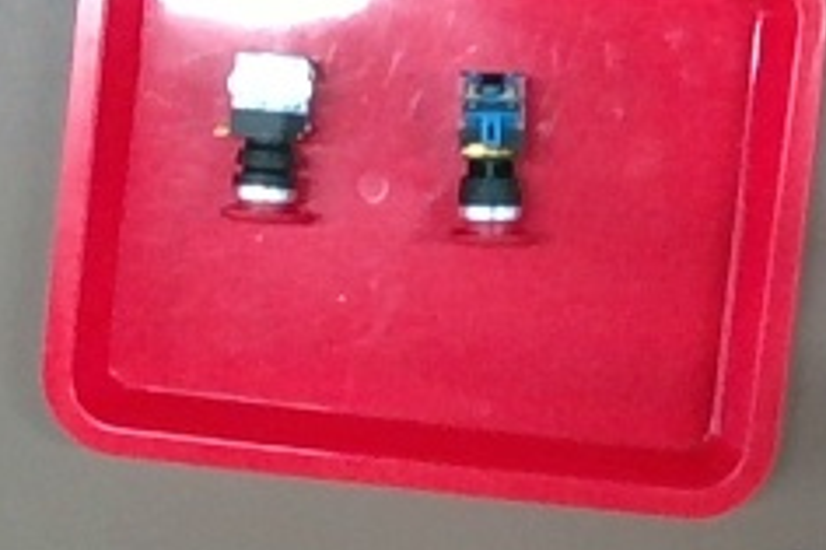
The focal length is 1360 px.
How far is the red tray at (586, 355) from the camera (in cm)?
61.2
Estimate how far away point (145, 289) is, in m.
0.637
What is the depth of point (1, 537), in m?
0.642
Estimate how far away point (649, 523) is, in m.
0.646
